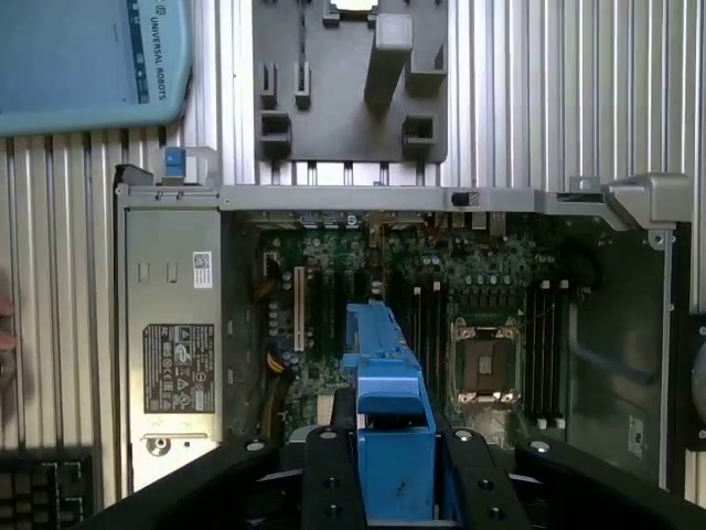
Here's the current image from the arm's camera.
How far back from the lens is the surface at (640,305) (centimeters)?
About 34.9 cm.

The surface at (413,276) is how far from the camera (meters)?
0.458 m, roughly.

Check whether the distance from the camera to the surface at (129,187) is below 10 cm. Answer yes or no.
No

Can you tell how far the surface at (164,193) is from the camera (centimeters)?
Roughly 29.9 cm from the viewpoint.

